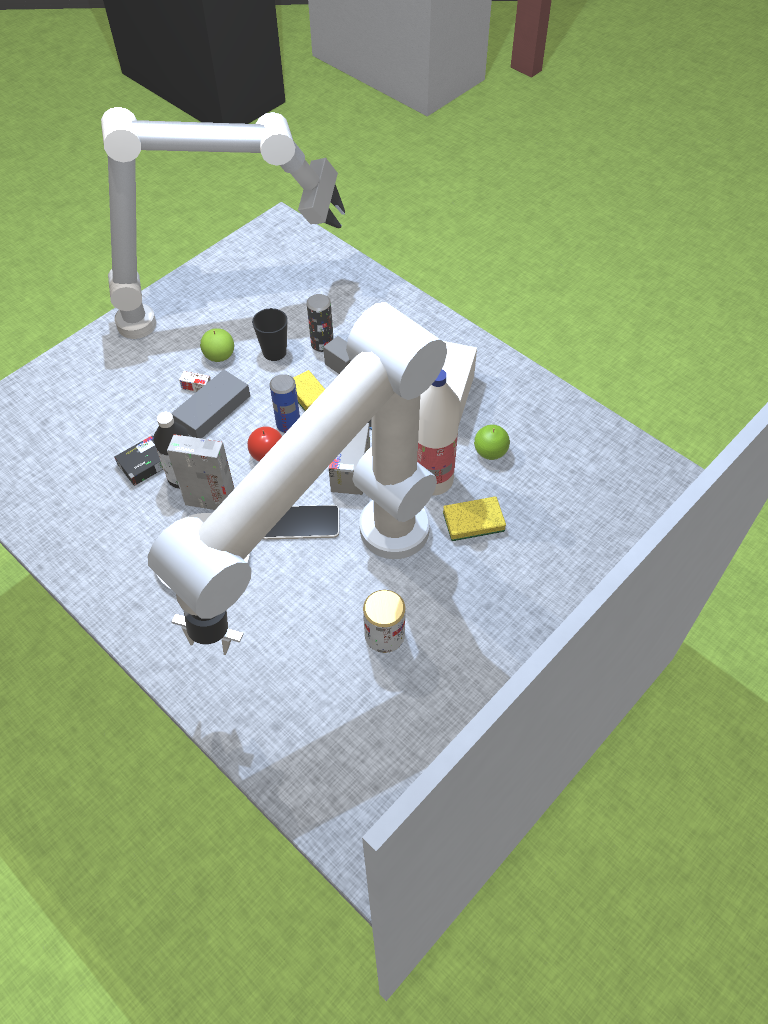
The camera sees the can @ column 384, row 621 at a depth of 1.6m.
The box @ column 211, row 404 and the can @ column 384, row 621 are 0.7m apart.
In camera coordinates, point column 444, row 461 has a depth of 1.8m.
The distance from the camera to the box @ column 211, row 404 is 1.9m.
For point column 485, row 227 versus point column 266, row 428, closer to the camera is point column 266, row 428.
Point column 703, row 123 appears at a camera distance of 3.8m.
